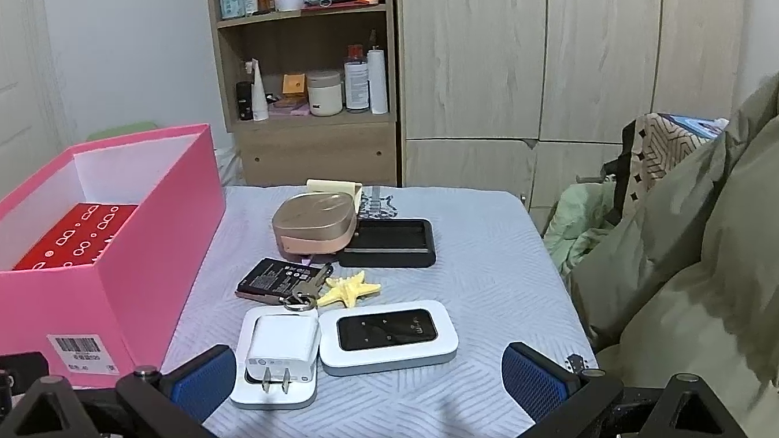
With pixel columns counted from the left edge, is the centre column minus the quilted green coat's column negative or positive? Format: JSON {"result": "negative"}
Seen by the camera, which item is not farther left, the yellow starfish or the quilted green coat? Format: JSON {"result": "the quilted green coat"}
